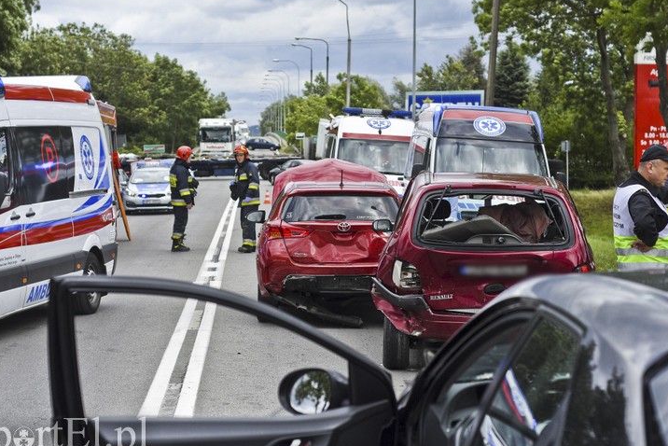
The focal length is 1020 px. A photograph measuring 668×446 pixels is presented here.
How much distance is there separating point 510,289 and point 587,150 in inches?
1699

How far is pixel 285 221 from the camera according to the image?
10.8 meters

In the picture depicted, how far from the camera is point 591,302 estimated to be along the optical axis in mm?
2124

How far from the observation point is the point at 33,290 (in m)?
10.1

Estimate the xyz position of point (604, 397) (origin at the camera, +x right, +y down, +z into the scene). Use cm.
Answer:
(51, 33, 190)

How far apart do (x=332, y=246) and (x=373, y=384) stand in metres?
7.72

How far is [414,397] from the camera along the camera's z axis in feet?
9.70

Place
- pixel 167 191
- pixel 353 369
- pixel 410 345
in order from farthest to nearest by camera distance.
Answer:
pixel 167 191
pixel 410 345
pixel 353 369

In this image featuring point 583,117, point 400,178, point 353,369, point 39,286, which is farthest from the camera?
point 583,117

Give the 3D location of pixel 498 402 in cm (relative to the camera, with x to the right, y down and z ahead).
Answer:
(41, 44, 251)

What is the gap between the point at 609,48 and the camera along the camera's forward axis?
3981 cm

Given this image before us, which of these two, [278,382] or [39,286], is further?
[39,286]

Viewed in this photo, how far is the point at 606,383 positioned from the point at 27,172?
29.3 feet

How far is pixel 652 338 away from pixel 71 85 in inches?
478

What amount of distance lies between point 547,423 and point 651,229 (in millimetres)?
5454

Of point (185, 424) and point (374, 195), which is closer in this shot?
point (185, 424)

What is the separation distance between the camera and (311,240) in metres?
10.5

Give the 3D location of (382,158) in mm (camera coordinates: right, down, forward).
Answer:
(1128, -1492, 23437)

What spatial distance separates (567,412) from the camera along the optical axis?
2071 mm

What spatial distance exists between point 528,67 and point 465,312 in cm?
7067

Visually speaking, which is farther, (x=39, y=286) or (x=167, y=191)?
(x=167, y=191)

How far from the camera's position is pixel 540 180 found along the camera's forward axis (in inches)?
331

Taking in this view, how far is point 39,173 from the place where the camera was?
10.3 meters
